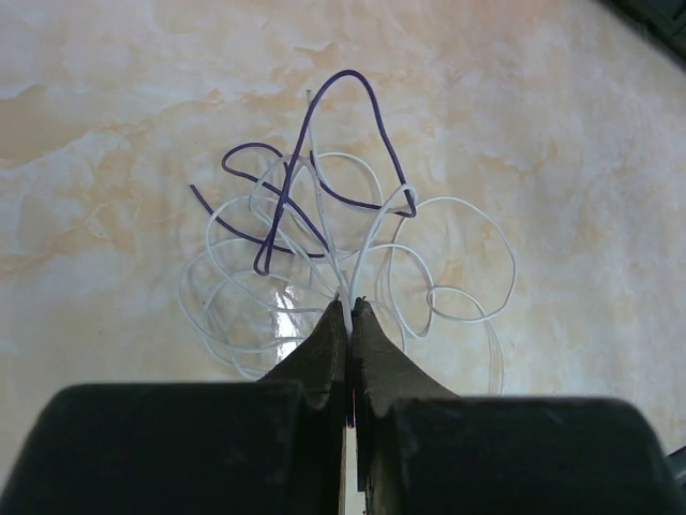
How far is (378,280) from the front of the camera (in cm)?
23.9

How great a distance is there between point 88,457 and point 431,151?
266 mm

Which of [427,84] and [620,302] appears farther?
[620,302]

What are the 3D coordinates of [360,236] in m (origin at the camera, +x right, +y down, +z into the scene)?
(0.007, -0.012, 0.236)

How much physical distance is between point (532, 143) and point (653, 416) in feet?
0.902

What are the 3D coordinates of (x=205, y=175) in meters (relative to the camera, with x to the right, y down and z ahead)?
(-0.067, -0.039, 0.195)

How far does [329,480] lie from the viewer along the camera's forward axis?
0.061 m

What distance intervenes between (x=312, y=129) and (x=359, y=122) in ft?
0.106

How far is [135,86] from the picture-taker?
0.600 ft

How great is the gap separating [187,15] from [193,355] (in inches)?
6.29

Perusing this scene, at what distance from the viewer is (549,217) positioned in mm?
330

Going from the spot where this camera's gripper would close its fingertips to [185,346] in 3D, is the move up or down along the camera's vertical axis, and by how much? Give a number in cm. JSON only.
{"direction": "down", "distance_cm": 1.9}

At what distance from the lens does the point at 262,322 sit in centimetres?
20.1

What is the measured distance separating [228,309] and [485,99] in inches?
9.37

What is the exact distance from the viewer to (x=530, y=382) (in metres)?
0.296

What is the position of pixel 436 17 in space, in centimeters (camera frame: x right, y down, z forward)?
(6.1, -16.7, 28.9)

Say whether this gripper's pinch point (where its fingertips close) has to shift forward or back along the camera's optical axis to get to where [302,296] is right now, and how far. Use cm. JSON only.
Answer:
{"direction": "forward", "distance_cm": 6.4}

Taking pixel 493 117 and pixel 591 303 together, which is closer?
pixel 493 117

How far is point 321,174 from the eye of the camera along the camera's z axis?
0.745 ft

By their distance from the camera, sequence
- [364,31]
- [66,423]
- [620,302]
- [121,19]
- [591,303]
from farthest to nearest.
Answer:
[620,302] → [591,303] → [364,31] → [121,19] → [66,423]

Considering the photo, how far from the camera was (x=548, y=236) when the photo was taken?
1.070ft

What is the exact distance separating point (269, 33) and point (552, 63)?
26.3cm

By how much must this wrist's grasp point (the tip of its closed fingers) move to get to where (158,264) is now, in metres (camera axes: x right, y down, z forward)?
(-0.083, -0.016, 0.031)

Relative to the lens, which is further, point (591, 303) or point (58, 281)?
point (591, 303)

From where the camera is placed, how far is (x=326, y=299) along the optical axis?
220 millimetres

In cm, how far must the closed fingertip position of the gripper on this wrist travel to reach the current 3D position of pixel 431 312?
11.8

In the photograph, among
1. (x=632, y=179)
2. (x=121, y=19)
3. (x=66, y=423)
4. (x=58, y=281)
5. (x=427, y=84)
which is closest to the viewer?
(x=66, y=423)
